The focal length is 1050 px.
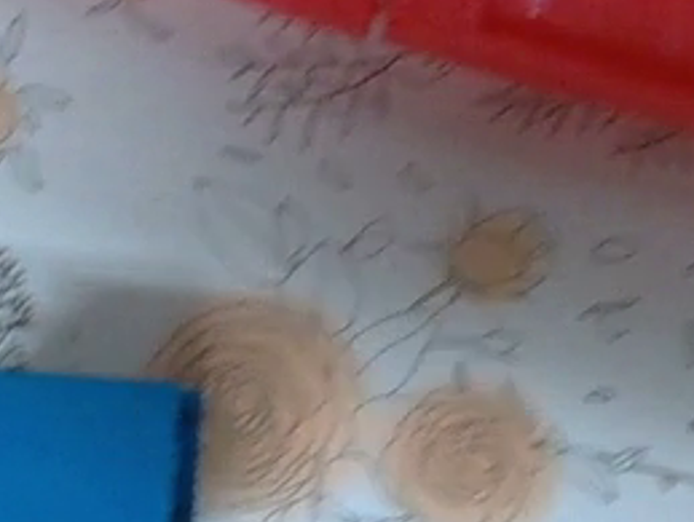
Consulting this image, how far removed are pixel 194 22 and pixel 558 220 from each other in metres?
0.082

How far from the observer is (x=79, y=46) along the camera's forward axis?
209 millimetres

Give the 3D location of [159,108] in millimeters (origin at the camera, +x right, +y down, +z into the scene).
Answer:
(-38, -31, 207)

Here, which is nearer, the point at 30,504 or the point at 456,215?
the point at 30,504

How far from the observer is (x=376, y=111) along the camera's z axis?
0.208 meters

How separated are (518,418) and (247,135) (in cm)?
7.5

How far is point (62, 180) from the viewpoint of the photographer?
0.205m

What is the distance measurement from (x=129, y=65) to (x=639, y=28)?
9.8 centimetres

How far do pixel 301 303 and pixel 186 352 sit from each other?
0.079 ft

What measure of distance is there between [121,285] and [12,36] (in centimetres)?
5.7

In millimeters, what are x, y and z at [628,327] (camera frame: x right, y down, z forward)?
(52, 12, 202)

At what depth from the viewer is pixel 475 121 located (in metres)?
0.207

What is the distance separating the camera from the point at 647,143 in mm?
207

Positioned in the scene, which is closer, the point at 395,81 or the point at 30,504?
the point at 30,504

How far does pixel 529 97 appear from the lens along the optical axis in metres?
0.208

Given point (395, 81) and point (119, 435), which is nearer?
point (119, 435)

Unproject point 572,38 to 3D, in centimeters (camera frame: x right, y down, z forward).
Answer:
(3.6, -3.6, 17.3)

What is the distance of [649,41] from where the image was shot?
0.171 meters

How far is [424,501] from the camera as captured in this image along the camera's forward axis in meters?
0.197

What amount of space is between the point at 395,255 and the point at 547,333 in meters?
0.032

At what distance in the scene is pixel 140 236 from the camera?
0.203m
